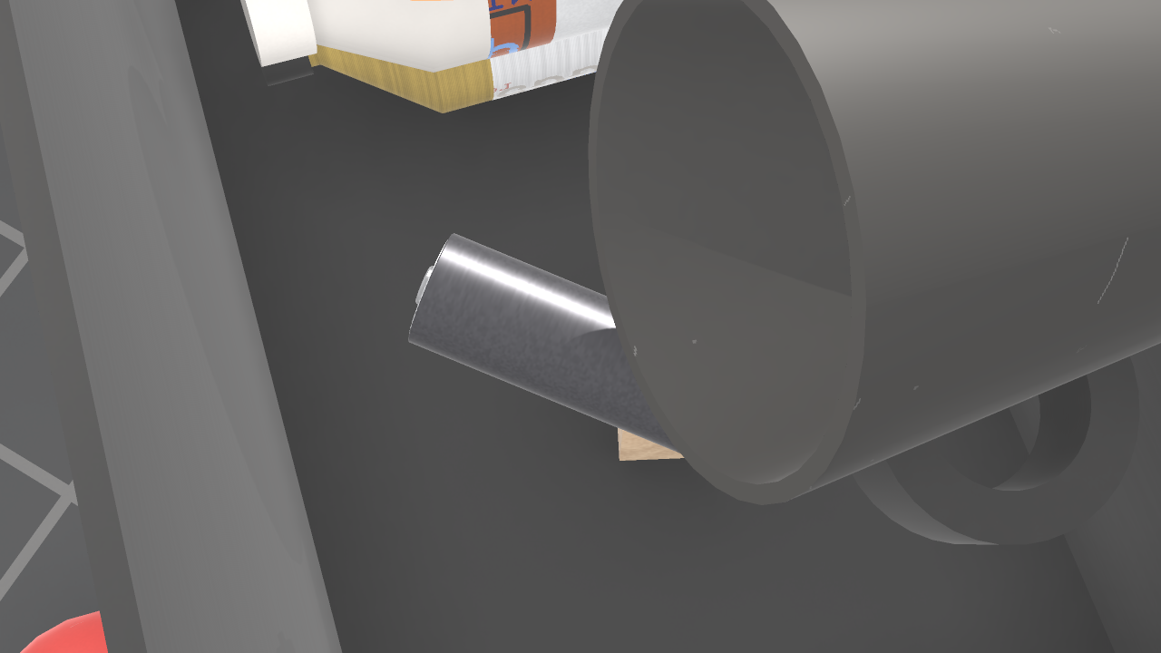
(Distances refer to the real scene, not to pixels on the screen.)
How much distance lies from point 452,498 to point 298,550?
5.6 cm

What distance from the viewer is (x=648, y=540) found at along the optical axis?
1.313ft

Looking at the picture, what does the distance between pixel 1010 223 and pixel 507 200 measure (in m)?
0.256

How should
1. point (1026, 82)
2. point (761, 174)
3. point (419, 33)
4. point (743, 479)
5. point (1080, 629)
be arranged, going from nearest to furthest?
1. point (1026, 82)
2. point (743, 479)
3. point (761, 174)
4. point (419, 33)
5. point (1080, 629)

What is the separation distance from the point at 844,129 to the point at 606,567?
236 millimetres

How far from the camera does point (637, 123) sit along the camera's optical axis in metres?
0.243

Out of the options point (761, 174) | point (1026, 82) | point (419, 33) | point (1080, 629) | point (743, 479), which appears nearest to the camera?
point (1026, 82)

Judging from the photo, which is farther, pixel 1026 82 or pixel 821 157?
pixel 821 157

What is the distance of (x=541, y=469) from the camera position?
40.7 centimetres

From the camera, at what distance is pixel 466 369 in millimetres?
417

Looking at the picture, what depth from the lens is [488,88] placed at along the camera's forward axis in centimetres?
41.1

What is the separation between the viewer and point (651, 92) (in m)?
0.240

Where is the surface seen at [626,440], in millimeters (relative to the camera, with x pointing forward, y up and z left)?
(388, -29, -12)

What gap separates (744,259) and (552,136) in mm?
197

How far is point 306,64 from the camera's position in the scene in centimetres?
40.9

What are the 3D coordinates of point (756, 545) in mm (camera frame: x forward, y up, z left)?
(400, -58, -47)

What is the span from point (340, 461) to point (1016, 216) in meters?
0.252

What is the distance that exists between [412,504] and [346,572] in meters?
0.025

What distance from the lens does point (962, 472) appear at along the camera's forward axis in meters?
0.407

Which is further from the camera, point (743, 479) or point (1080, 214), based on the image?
point (743, 479)

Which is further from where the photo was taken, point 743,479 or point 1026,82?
point 743,479

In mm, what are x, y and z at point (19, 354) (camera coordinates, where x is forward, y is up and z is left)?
(421, -8, 157)

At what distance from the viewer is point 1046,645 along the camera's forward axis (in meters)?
0.391
